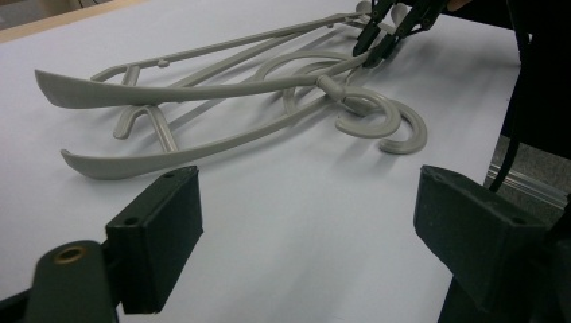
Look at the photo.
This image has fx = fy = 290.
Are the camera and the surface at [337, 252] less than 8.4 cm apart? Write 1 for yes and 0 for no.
0
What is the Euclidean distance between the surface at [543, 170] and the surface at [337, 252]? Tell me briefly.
Roughly 125.1 cm.
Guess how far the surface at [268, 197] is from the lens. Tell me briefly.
I'd say 21.0 cm.
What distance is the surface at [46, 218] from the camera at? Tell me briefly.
It's roughly 18.4 cm from the lens.
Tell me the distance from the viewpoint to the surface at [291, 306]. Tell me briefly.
16.0 cm.
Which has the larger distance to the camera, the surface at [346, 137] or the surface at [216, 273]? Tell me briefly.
I think the surface at [346, 137].
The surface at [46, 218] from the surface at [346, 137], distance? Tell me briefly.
22.8 cm
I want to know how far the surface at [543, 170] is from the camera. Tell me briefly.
Roughly 105.1 cm.
